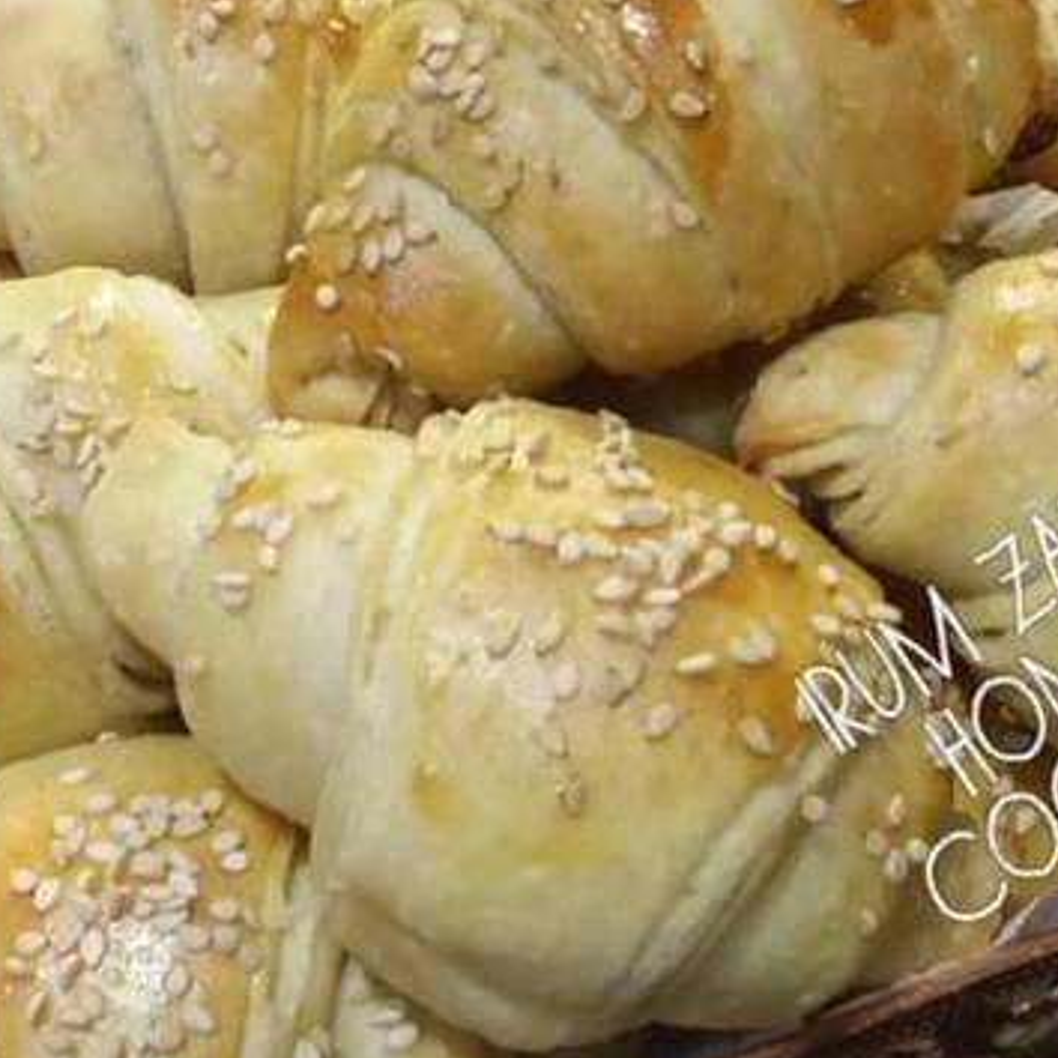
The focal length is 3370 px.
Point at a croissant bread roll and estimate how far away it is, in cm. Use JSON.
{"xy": [533, 709], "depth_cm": 33.5}
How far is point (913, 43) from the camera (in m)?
0.36
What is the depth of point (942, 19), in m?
0.36
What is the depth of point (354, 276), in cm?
36.6
